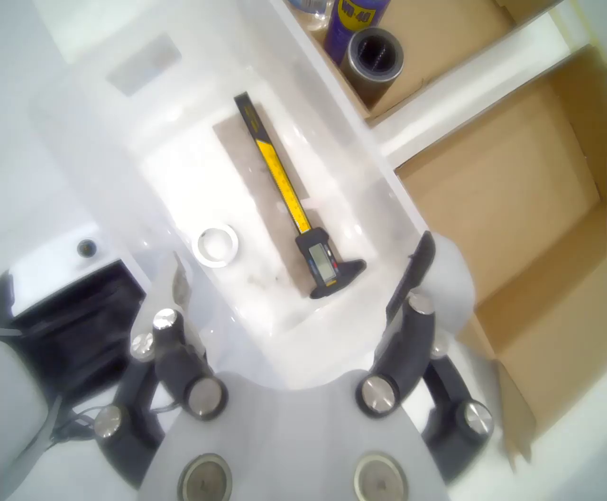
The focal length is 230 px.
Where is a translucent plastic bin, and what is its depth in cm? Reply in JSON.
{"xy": [142, 124], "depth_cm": 24.1}
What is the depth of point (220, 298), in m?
0.255
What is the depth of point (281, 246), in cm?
25.6
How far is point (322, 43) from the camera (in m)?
0.245
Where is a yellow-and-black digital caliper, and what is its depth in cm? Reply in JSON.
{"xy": [332, 275], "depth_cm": 24.6}
